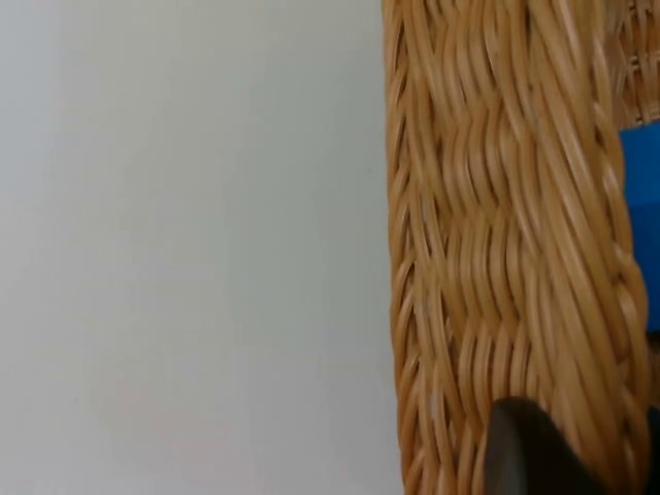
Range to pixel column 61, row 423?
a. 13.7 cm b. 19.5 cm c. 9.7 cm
b.
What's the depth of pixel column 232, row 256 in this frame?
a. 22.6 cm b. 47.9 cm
a.
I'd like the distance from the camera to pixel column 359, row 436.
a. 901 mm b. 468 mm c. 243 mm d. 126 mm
c.
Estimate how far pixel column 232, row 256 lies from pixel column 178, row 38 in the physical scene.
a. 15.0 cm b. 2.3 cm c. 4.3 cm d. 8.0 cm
d.
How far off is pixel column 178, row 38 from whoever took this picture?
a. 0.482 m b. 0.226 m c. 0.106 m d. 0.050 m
b.
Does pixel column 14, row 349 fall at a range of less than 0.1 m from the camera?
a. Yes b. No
b.
